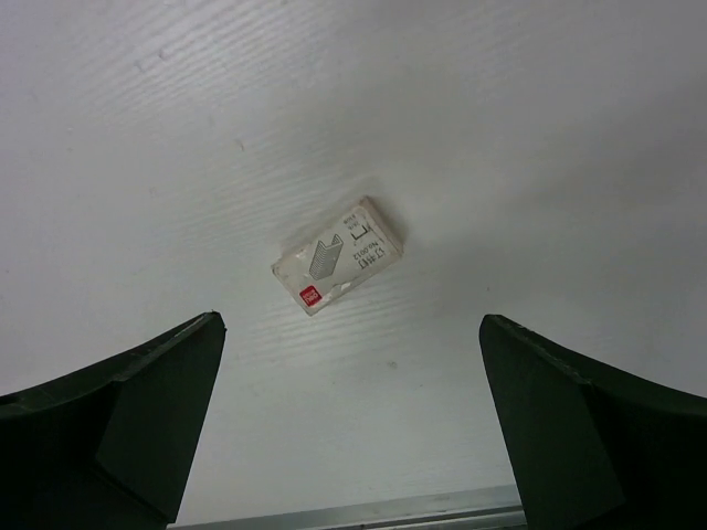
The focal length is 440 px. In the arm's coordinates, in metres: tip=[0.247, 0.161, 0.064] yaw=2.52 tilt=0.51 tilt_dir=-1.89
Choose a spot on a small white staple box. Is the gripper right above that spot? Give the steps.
Small white staple box: at (335, 255)
Going straight down, the gripper lands at: (369, 272)
Gap right in the image ~ -0.015 m
Gap up in the image ~ 0.007 m
Image right, in the arm's axes = (cos(yaw), sin(yaw)) = (cos(2.52), sin(2.52)) = (-0.813, 0.582)
Image up, in the arm's axes = (-sin(yaw), cos(yaw)) = (-0.582, -0.813)
Move = gap right * image right + gap up * image up = -0.015 * (-0.813, 0.582) + 0.007 * (-0.582, -0.813) = (0.008, -0.014) m
New position = tip + move = (0.247, 0.161) + (0.008, -0.014) = (0.255, 0.147) m
Length of the move = sqrt(0.008**2 + (-0.014)**2) = 0.016 m
Lined up (within 0.02 m)? 0.016 < 0.02, so yes
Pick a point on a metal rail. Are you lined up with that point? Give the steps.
Metal rail: at (365, 512)
Going straight down, the gripper lands at: (369, 272)
Gap right in the image ~ -0.005 m
Gap up in the image ~ -0.168 m
Image right, in the arm's axes = (cos(yaw), sin(yaw)) = (cos(2.52), sin(2.52)) = (-0.813, 0.582)
Image up, in the arm's axes = (-sin(yaw), cos(yaw)) = (-0.582, -0.813)
Move = gap right * image right + gap up * image up = -0.005 * (-0.813, 0.582) + (-0.168) * (-0.582, -0.813) = (0.102, 0.134) m
New position = tip + move = (0.247, 0.161) + (0.102, 0.134) = (0.349, 0.295) m
Length of the move = sqrt(0.102**2 + 0.134**2) = 0.168 m
Lined up (within 0.02 m)? 0.168 >= 0.02, so no
